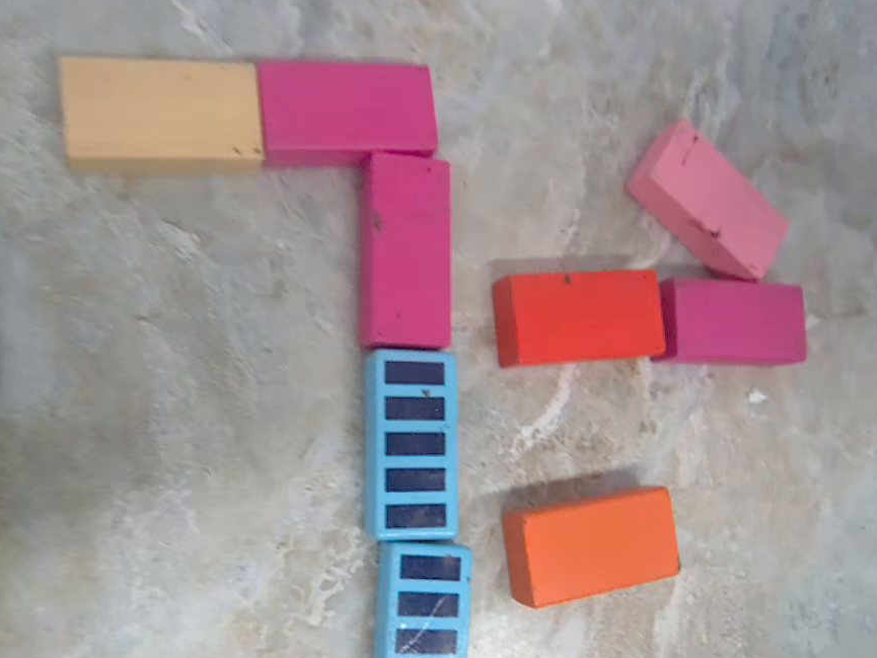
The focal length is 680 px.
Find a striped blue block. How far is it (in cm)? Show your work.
Position in the image: (411, 376)
Opposite edges: (366, 445), (456, 445)
Size in pixels = 456 - 366 = 90 px
Actual size ≈ 3.1 cm
Depth = focal length * actual size / size in pixels = 680 * 3.1 / 90 = 23.4 cm
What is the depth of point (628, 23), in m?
0.278
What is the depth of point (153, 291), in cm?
22.1
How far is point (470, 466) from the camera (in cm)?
24.5
